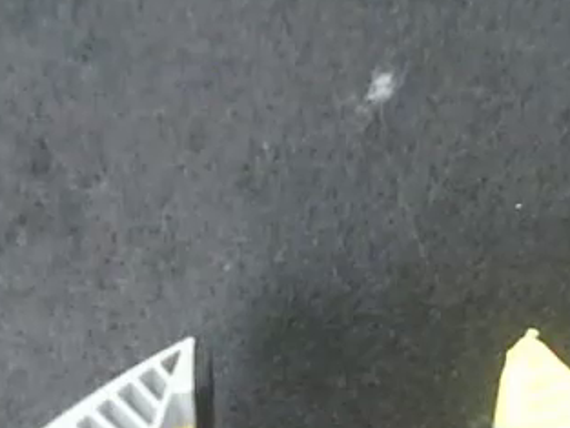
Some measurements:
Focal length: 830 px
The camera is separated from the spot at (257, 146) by 13.6 centimetres.
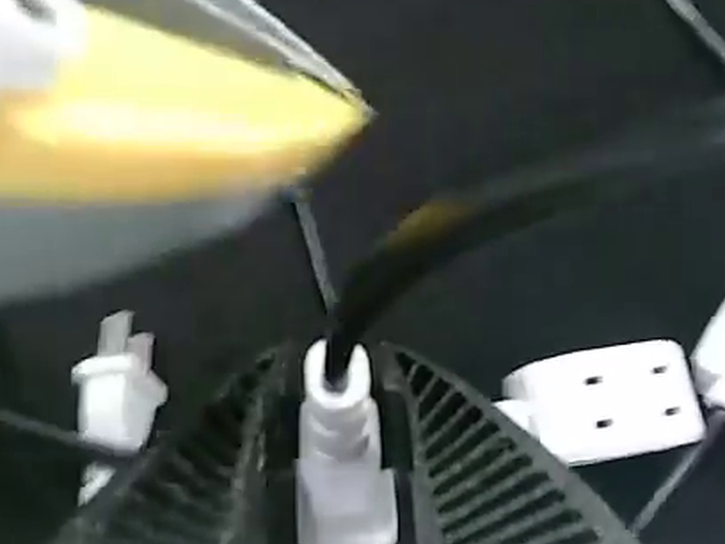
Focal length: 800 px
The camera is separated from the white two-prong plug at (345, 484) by 12.3 centimetres.
